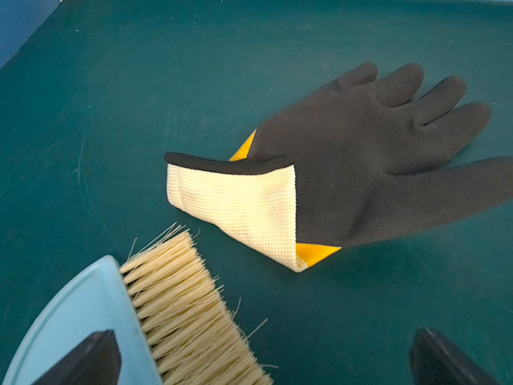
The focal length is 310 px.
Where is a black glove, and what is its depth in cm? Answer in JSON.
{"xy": [336, 180], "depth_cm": 18.6}
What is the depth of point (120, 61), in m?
0.269
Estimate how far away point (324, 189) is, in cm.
18.2
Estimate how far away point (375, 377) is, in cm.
13.4
